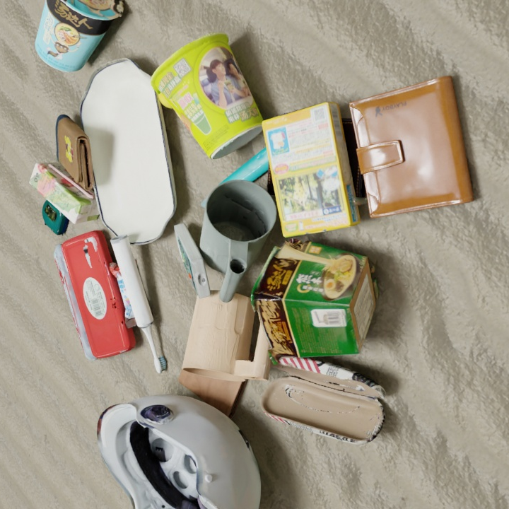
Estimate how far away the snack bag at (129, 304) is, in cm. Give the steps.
Edge pixels: (117, 262), (137, 327)
Actual size: about 10.4 cm
Apparent size = sqrt((137 - 117)^2 + (327 - 262)^2) = 68 px
Focal length: about 650 px
Distance from the camera = focal length * actual size / apparent size = 650 * 10.4 / 68 = 99.4 cm
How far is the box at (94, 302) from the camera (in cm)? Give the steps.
Edge pixels: (76, 236), (113, 356)
Actual size: about 20.5 cm
Apparent size = sqrt((113 - 76)^2 + (356 - 236)^2) = 126 px
Distance from the camera = focal length * actual size / apparent size = 650 * 20.5 / 126 = 105.8 cm
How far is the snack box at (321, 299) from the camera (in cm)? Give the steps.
Edge pixels: (250, 297), (377, 297)
Actual size: about 14.3 cm
Apparent size = 377 - 250 = 127 px
Distance from the camera = focal length * actual size / apparent size = 650 * 14.3 / 127 = 73.2 cm
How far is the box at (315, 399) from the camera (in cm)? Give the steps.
Edge pixels: (270, 383), (384, 420)
Actual size: about 14.6 cm
Apparent size = sqrt((384 - 270)^2 + (420 - 383)^2) = 120 px
Distance from the camera = focal length * actual size / apparent size = 650 * 14.6 / 120 = 79.1 cm
